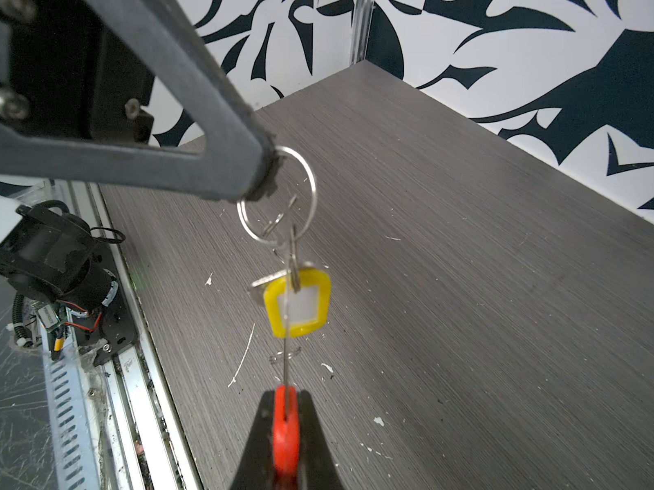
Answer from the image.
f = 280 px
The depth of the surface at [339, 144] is 22.5 in.
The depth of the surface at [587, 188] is 21.2 in.
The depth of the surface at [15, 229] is 9.5 in.
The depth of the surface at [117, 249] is 15.9 in.
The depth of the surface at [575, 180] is 21.6 in.
